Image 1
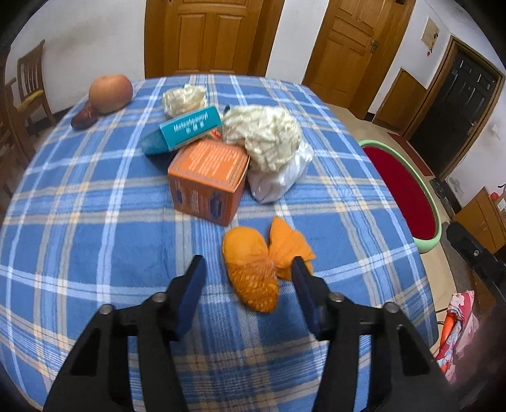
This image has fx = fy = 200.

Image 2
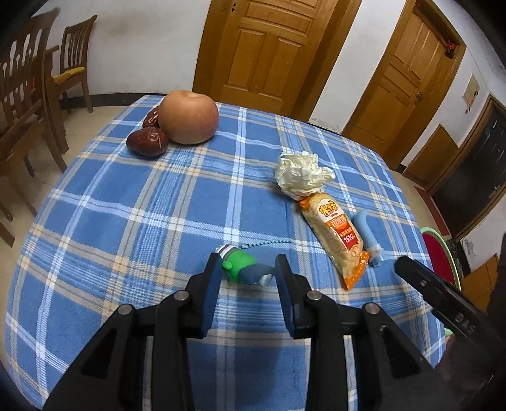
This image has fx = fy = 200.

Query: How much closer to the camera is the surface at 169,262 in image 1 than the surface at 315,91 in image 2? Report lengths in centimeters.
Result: 113.7 centimeters.
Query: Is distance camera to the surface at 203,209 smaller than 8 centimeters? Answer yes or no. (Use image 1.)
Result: No.
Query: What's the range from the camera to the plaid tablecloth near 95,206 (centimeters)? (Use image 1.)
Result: 13.8 centimeters.
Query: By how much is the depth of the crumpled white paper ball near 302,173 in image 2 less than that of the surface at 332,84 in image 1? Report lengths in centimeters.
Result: 149.5 centimeters.
